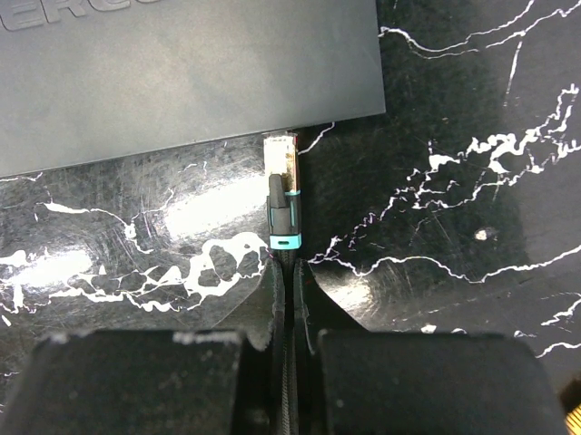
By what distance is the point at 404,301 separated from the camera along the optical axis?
15.7 cm

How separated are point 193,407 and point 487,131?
0.466 feet

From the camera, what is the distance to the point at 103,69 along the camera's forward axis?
11.2cm

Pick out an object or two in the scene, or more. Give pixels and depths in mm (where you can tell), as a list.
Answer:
- braided cord (290, 362)
- plug (282, 180): 130 mm

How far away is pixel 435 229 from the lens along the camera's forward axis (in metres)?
0.147

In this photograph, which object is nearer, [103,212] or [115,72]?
[115,72]

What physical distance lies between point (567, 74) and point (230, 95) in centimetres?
12.1

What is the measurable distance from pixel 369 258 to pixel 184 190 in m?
0.083

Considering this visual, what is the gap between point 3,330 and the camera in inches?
6.98

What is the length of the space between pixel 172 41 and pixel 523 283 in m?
0.164

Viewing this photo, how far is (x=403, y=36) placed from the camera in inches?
4.99

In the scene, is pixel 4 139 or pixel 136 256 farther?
pixel 136 256

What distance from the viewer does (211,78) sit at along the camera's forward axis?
111mm

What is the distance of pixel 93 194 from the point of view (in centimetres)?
15.3

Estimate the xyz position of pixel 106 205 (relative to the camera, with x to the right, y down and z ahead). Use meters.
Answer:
(-0.081, -0.007, 0.154)

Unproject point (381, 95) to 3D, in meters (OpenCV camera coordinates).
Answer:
(0.028, -0.040, 0.113)

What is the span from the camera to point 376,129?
0.137m

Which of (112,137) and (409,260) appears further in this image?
(409,260)
